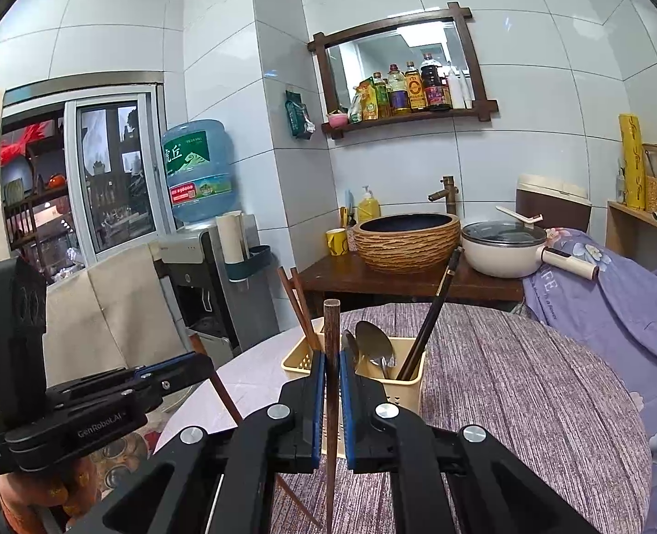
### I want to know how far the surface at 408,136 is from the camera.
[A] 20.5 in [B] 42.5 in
B

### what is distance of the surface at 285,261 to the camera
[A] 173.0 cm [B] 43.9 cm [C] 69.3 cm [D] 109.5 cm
D

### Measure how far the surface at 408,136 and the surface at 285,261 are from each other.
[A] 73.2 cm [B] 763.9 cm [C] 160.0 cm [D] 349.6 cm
A

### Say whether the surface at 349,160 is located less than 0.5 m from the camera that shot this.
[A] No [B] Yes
A

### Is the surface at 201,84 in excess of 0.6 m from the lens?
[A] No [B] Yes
B

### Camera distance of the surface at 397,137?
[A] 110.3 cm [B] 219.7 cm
A

